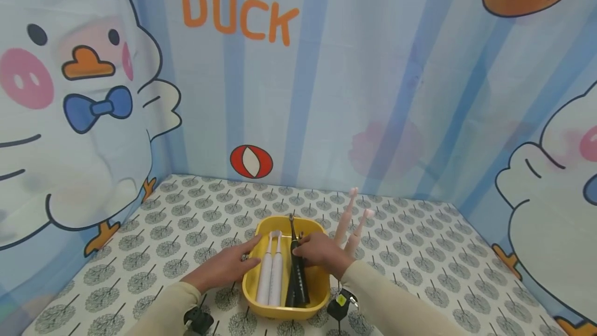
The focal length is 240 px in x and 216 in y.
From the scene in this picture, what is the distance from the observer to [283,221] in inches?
24.78

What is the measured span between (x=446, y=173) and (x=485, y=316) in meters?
0.44

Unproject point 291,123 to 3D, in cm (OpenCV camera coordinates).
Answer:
(-2.4, -14.4, 70.9)

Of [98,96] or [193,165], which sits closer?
[98,96]

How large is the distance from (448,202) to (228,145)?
794mm

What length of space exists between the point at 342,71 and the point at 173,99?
47.2 cm

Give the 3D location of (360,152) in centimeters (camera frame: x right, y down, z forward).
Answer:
(19.3, -5.6, 76.6)

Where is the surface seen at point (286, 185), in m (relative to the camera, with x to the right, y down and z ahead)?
(-0.045, 0.065, 0.831)

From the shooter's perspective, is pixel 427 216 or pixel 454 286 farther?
pixel 427 216

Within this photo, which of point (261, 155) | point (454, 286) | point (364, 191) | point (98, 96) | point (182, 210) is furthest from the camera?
point (364, 191)

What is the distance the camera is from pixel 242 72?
0.63 meters

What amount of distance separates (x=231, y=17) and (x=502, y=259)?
3.192ft

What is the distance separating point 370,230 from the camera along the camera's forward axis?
2.279 ft

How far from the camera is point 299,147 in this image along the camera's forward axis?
752 mm

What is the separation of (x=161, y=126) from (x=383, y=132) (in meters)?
0.65

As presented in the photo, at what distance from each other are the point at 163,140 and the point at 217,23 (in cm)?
39.5

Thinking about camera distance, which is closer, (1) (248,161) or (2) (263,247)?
(2) (263,247)

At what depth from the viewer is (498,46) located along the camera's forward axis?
0.61 m

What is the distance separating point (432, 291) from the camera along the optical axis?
0.54m

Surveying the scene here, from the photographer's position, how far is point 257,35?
22.72 inches

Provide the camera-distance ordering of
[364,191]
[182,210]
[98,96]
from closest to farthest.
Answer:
[98,96] < [182,210] < [364,191]

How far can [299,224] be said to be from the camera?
0.64 meters

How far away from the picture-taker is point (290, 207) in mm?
736
